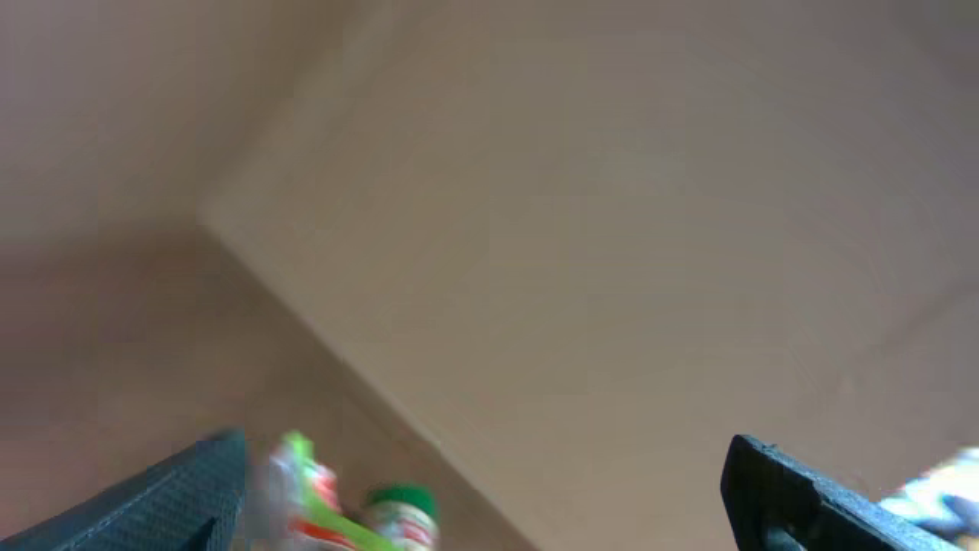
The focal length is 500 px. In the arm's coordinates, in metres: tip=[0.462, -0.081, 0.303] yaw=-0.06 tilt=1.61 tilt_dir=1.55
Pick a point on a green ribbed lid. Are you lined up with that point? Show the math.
Green ribbed lid: pixel (409, 495)
Where the gripper would land if it went straight down: below the image
Gap right in the image ≈ 0.138 m
Gap up in the image ≈ 0.270 m
Image right, in the arm's axes = (cos(yaw), sin(yaw)) = (cos(-0.06), sin(-0.06)) = (0.998, -0.060)
Image up, in the arm's axes = (-sin(yaw), cos(yaw)) = (0.060, 0.998)
Move = gap right * image right + gap up * image up = 0.138 * (0.998, -0.060) + 0.270 * (0.060, 0.998) = (0.154, 0.261) m
Target = tip + move = (0.462, -0.081) + (0.154, 0.261) = (0.616, 0.180) m
Distance to move = sqrt(0.154^2 + 0.261^2) = 0.303 m
Lined up (within 0.02 m)? 0.303 >= 0.02, so no
